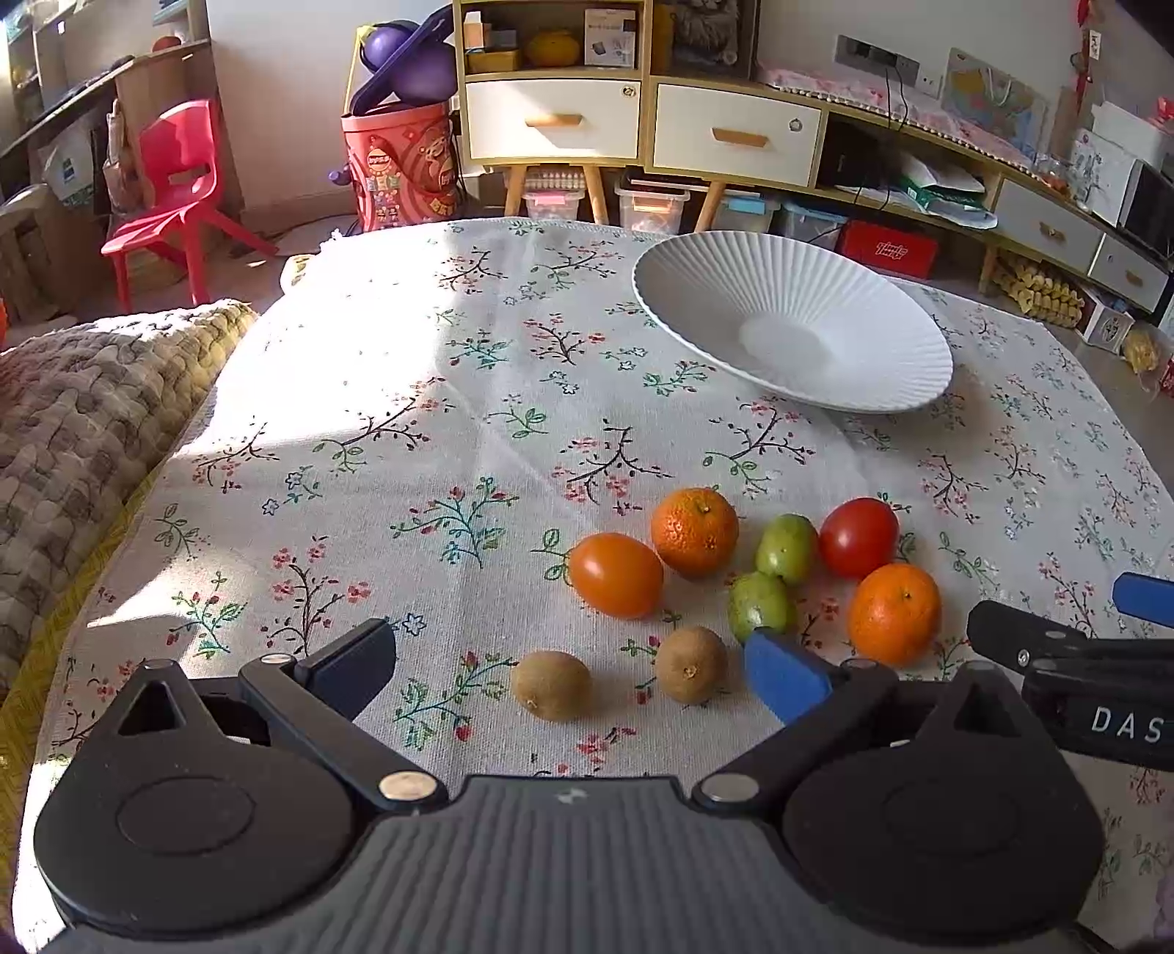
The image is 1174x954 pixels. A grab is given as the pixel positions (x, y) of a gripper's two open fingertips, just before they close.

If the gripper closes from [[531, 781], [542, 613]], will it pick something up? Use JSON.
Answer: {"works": true}

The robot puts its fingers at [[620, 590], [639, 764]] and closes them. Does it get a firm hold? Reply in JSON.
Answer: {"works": false, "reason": "misses"}

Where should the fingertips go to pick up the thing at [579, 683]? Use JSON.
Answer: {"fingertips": [[484, 693], [620, 693]]}

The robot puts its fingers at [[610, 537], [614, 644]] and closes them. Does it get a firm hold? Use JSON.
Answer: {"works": true}

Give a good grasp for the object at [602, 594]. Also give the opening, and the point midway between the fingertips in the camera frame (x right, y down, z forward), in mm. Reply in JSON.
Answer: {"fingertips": [[592, 522], [626, 663]], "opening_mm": 64, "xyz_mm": [14, 33, 208]}

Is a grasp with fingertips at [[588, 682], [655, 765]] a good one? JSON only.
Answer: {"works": false, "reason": "misses"}

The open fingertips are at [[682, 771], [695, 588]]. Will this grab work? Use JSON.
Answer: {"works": true}

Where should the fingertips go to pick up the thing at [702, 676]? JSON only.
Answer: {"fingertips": [[632, 640], [743, 701]]}

